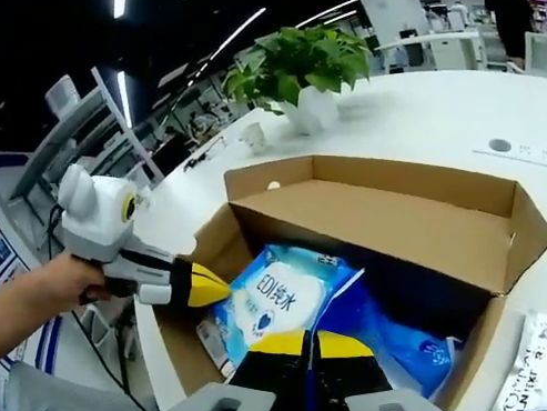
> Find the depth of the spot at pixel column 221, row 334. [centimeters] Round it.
Roughly 20cm
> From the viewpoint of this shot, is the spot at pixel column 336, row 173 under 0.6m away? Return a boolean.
True
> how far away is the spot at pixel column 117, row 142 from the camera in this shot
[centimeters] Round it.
Roughly 163cm
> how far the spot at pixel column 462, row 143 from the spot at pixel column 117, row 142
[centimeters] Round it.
Roughly 218cm
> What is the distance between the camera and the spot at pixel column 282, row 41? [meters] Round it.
Roughly 0.43m
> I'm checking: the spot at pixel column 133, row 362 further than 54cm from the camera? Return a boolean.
True
